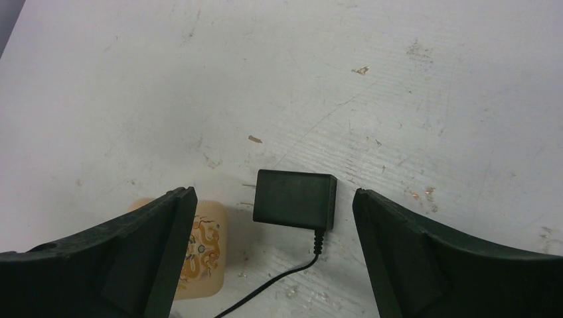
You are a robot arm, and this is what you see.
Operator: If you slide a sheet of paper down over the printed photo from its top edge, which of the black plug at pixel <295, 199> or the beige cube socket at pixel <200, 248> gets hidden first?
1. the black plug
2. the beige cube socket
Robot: 1
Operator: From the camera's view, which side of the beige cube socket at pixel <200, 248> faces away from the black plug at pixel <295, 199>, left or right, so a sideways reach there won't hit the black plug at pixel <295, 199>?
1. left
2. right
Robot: 1
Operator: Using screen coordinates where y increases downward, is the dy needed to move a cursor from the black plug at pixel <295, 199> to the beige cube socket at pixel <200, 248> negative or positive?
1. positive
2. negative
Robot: 1
